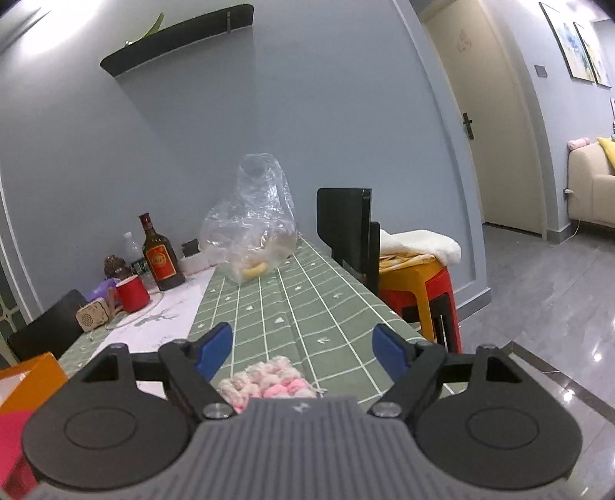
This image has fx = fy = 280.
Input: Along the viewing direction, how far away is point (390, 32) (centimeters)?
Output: 92.8 centimeters.
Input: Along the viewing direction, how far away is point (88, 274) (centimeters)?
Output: 90.7 centimeters.
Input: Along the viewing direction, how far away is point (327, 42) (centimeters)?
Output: 89.8 centimeters.
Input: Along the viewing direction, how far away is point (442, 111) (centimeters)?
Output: 105.2 centimeters.
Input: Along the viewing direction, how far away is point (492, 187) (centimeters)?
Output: 208.8 centimeters.
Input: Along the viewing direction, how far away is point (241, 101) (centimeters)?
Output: 89.8 centimeters.
